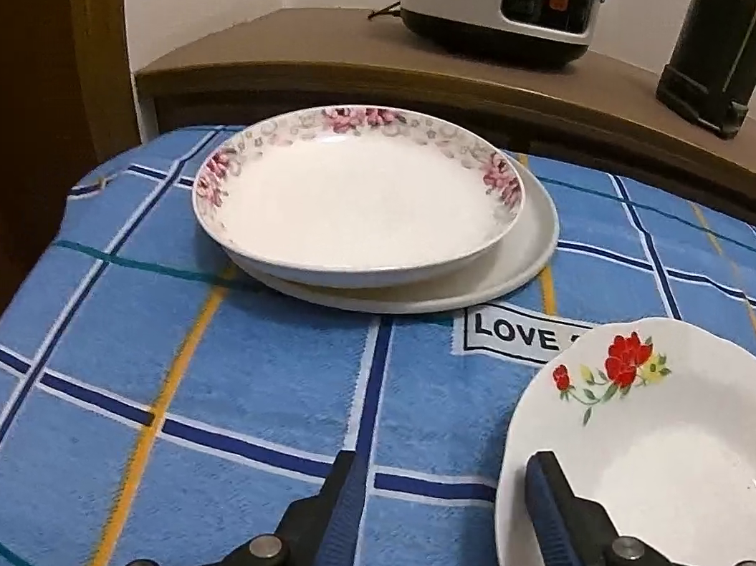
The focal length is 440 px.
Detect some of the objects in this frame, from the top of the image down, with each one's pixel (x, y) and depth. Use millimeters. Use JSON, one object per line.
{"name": "white plate", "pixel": [352, 196], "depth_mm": 239}
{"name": "white plate", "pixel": [532, 240], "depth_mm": 242}

